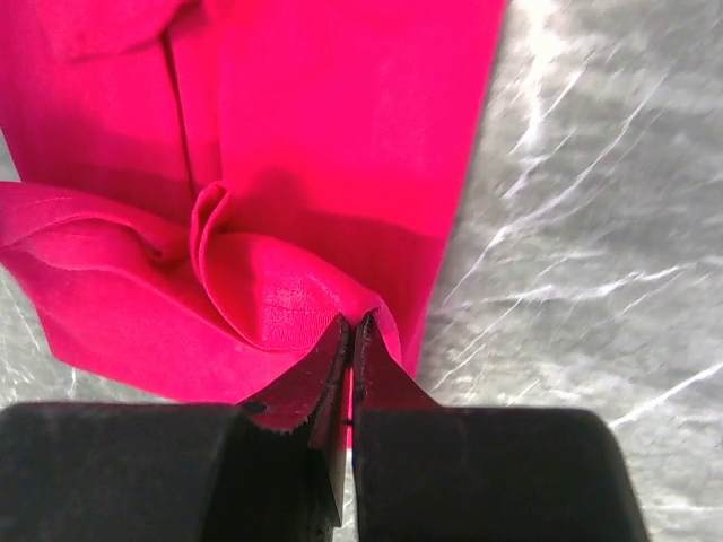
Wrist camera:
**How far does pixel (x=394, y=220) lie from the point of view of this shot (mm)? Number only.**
188

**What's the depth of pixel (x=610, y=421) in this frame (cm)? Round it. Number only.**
22

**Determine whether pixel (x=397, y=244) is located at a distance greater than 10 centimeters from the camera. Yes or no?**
Yes

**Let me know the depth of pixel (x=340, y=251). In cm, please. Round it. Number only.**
20

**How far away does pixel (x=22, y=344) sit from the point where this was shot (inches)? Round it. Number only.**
14

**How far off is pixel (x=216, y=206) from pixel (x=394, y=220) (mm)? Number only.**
81

